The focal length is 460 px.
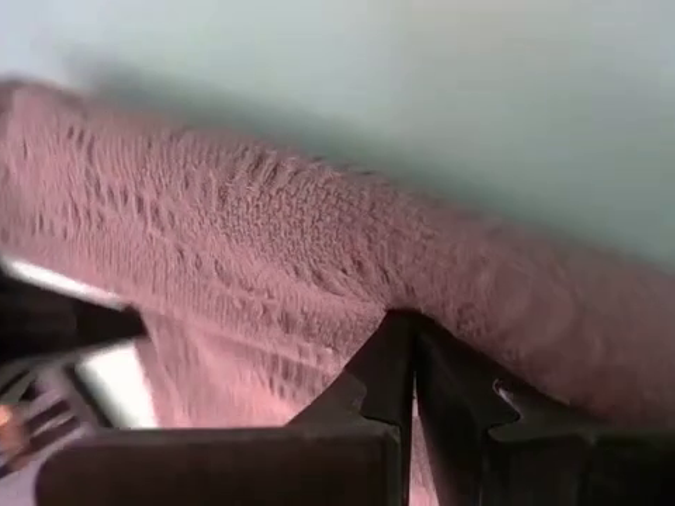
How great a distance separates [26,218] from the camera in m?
0.143

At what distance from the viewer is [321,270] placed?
10.8cm

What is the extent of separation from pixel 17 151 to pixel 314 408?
0.421 ft

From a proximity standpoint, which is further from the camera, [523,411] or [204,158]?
[204,158]

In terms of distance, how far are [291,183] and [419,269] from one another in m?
0.036

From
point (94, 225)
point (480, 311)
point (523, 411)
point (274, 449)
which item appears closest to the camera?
point (274, 449)

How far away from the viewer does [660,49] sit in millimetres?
65

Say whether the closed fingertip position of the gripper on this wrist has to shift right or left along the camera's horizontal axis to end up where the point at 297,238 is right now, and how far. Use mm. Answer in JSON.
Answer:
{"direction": "left", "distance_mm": 27}

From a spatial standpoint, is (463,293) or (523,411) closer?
(523,411)

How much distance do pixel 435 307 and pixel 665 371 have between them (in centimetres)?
4.5

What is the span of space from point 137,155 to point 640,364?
0.127 m

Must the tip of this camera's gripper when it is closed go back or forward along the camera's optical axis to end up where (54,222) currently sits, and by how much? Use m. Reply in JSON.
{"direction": "forward", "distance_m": 0.032}

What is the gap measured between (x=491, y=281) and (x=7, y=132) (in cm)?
14.2

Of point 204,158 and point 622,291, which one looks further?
point 204,158

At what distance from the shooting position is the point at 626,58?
0.221 feet

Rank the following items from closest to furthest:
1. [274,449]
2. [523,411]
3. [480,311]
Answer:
[274,449], [523,411], [480,311]

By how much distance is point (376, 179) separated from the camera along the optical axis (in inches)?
3.97

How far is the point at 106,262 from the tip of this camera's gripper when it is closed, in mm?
92

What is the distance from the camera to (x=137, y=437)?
0.120 ft

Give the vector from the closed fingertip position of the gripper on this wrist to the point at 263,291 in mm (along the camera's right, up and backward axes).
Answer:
(-37, 10, -10)

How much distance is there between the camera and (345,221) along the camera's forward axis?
10.2 cm

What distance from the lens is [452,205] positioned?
94 millimetres

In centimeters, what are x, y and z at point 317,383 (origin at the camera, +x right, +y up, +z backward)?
(-0.5, -3.5, -12.1)

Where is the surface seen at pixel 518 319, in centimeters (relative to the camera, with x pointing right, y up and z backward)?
(3.6, -1.3, -8.9)

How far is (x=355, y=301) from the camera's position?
0.351ft

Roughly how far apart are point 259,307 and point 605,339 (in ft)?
0.267

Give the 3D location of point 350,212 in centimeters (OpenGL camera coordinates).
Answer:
(0.3, 0.9, -10.2)
